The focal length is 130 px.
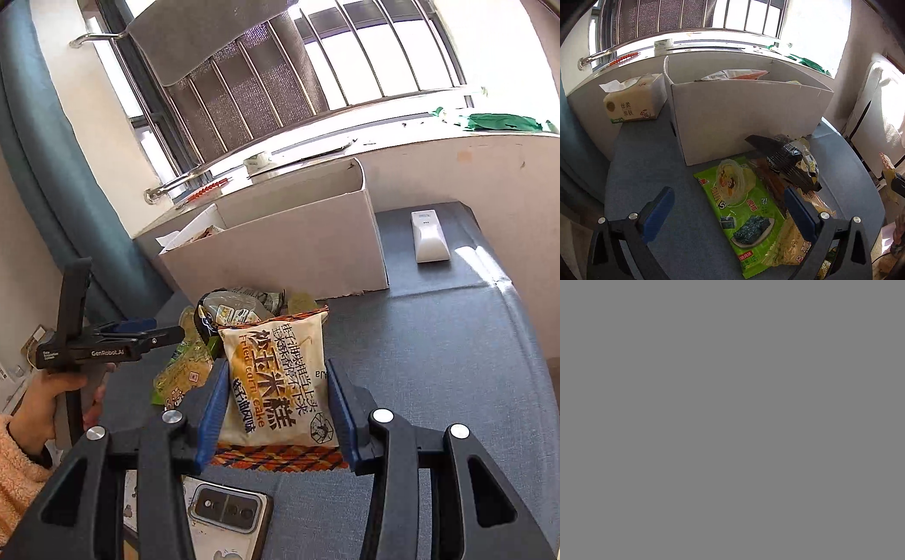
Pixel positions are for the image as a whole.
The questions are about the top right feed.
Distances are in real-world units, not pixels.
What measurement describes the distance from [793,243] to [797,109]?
179 millimetres

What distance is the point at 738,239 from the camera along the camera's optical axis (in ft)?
0.373

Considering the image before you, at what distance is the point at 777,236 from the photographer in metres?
0.116

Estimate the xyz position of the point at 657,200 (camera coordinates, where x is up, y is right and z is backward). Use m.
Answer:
(-0.037, -0.053, -0.081)

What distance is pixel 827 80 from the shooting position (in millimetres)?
471

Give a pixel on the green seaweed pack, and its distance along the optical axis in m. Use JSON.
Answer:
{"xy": [745, 213], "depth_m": 0.135}

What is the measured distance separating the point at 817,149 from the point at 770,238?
0.218 meters

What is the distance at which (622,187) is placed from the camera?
5.56 inches

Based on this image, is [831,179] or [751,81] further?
[831,179]

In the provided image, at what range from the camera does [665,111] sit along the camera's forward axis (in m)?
0.270

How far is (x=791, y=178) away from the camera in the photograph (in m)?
0.117

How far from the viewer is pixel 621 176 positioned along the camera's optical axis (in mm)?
153

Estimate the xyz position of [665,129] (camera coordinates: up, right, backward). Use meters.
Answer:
(0.037, -0.121, -0.229)

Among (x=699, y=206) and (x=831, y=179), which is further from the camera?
(x=831, y=179)

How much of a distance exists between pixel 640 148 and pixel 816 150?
34.4 cm

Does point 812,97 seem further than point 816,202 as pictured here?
Yes

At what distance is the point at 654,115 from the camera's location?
0.786 feet

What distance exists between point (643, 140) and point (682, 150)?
0.112 meters
